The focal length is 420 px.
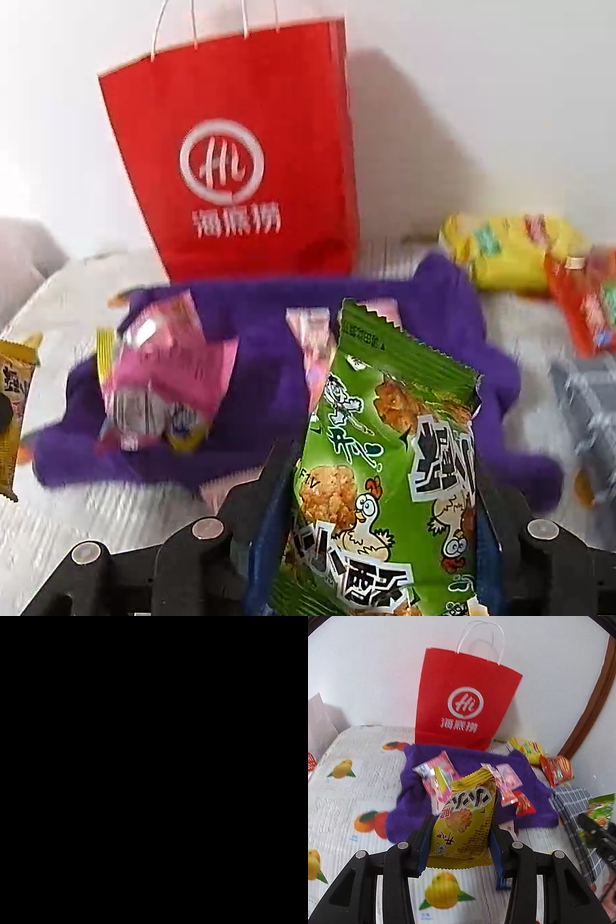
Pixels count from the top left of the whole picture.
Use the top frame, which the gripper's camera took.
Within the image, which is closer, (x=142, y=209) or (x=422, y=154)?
(x=142, y=209)

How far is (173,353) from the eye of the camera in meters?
0.29

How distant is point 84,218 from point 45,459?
1.405 feet

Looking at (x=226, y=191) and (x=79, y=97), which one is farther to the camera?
(x=79, y=97)

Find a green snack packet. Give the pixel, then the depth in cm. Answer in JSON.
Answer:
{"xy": [388, 478], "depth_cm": 8.3}

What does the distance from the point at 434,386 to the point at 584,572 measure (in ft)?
0.19

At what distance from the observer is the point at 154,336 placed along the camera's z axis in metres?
0.34

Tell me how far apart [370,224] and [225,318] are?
0.23 m

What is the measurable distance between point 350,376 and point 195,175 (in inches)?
13.72

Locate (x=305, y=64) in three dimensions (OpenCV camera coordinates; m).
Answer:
(-0.009, -0.202, 0.306)

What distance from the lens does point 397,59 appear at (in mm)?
397

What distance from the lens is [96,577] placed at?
6.1 cm

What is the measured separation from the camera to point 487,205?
483 mm

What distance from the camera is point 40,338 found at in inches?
18.19

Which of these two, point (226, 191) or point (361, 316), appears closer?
point (361, 316)

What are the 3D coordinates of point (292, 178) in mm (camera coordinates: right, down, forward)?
(-17, -121, 379)

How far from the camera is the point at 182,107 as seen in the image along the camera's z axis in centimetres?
34.1

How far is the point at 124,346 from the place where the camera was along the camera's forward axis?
291mm
